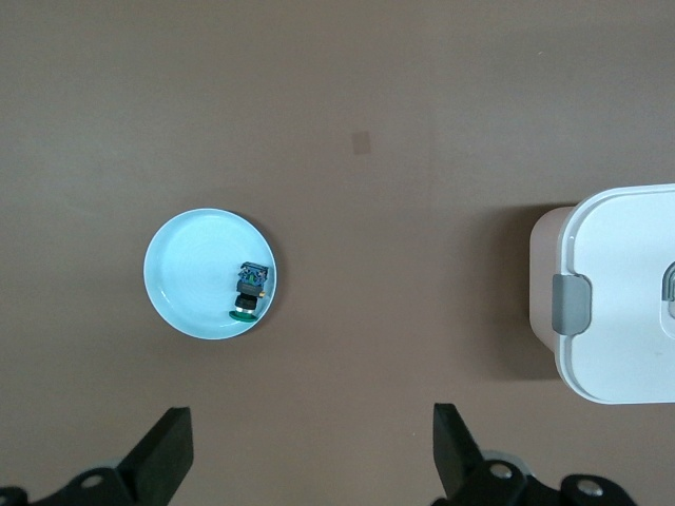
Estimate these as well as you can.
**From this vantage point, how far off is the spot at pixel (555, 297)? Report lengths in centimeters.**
43.4 centimeters

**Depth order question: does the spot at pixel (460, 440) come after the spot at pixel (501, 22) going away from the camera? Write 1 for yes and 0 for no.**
0

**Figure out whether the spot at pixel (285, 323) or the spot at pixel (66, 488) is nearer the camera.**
the spot at pixel (66, 488)

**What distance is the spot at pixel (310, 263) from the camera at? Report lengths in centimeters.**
57.7 centimeters

